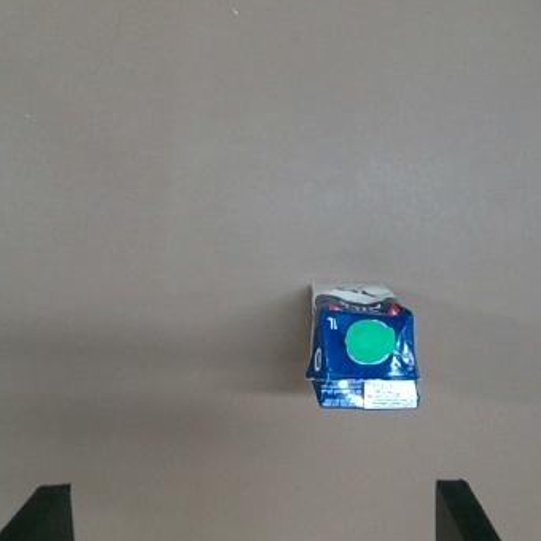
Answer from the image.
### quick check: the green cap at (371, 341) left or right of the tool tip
Right.

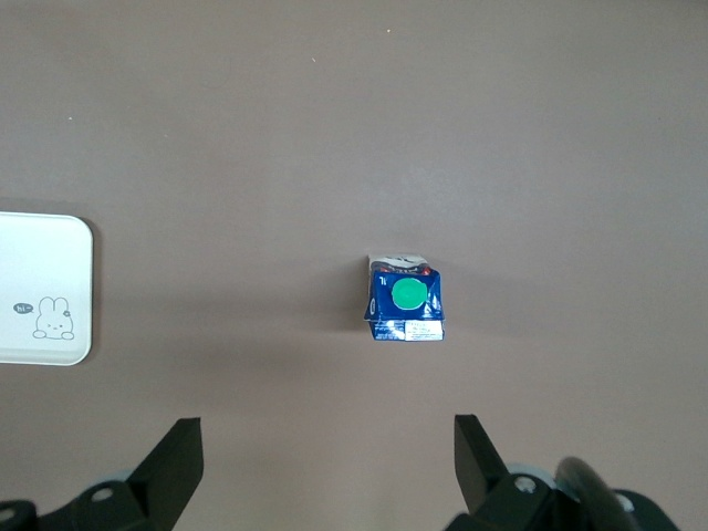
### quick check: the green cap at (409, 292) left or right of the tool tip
Right.

